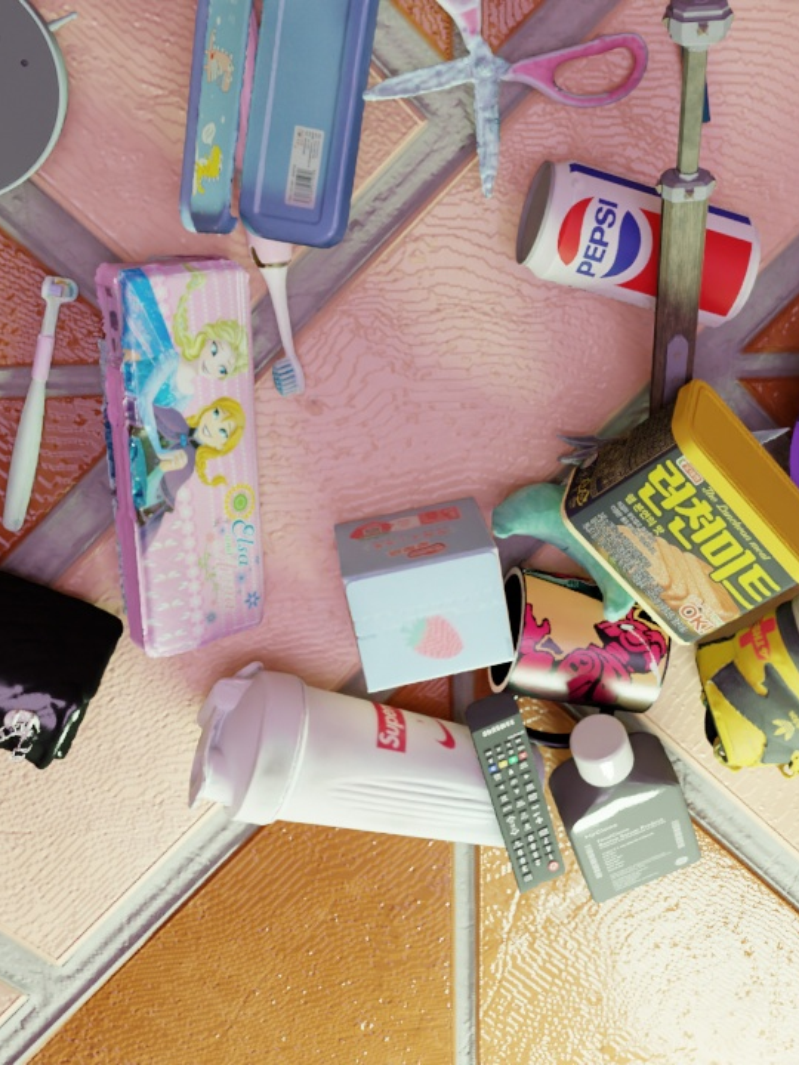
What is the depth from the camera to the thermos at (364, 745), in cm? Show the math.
Edges: (189, 776), (492, 805)
Real size across the line of sight ≈ 19.7 cm
Size in pixels = √((492 - 189)² + (805 - 776)²) = 304 px
Focal length ≈ 1360 px
Depth = focal length × real size / size in pixels = 1360 × 19.7 / 304 = 88.1 cm
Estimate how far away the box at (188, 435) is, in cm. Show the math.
Edges: (173, 260), (201, 646)
Real size across the line of sight ≈ 22.9 cm
Size in pixels = √((201 - 173)² + (646 - 260)²) = 387 px
Depth = focal length × real size / size in pixels = 1360 × 22.9 / 387 = 80.5 cm
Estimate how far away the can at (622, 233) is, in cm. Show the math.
Edges: (522, 209), (754, 281)
Real size across the line of sight ≈ 14.3 cm
Size in pixels = √((754 - 522)² + (281 - 209)²) = 243 px
Depth = focal length × real size / size in pixels = 1360 × 14.3 / 243 = 80.0 cm
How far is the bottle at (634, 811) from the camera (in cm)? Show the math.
Edges: (577, 724), (639, 886)
Real size across the line of sight ≈ 11.5 cm
Size in pixels = √((639 - 577)² + (886 - 724)²) = 173 px
Depth = focal length × real size / size in pixels = 1360 × 11.5 / 173 = 90.4 cm
